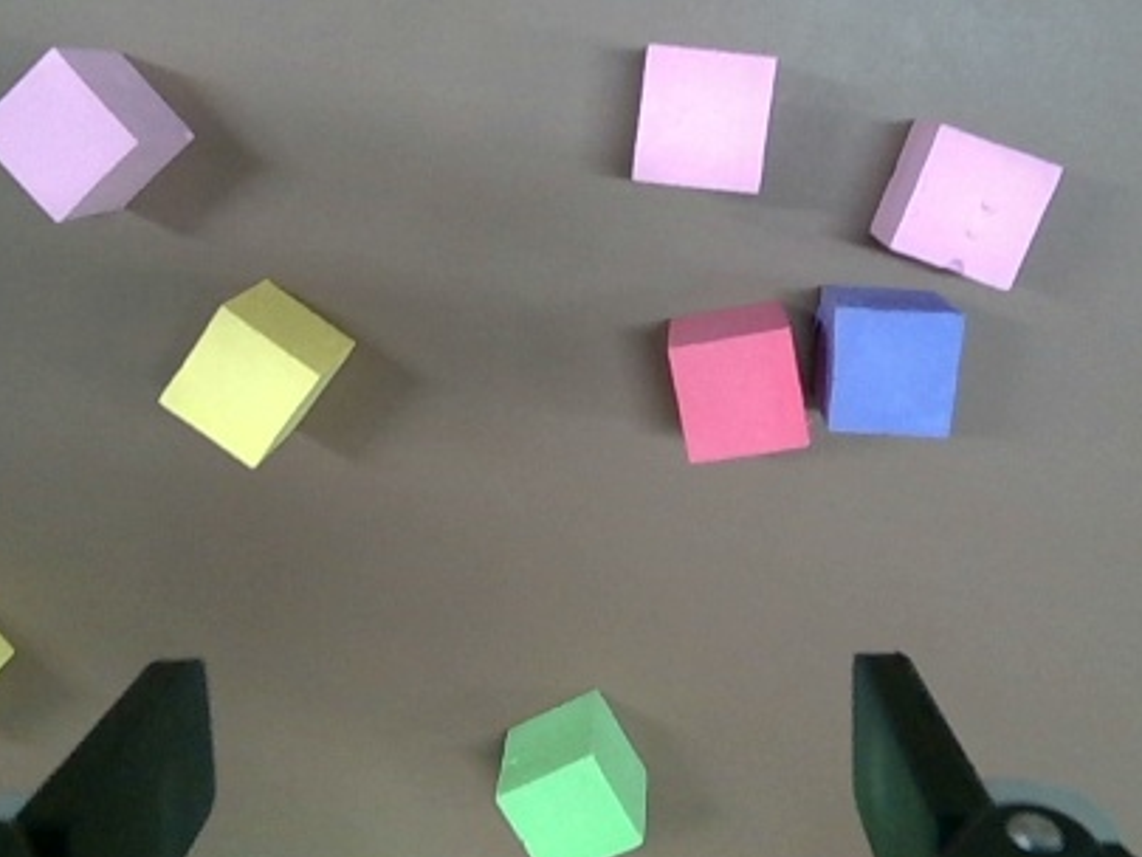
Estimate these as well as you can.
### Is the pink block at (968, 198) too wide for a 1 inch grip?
Yes

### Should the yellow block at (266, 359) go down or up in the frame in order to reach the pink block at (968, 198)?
Up

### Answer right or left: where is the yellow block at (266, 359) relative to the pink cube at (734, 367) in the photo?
Left

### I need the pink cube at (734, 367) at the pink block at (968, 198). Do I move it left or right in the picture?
Right

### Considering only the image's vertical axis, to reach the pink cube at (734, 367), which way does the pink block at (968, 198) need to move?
Down

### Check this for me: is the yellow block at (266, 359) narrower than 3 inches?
Yes

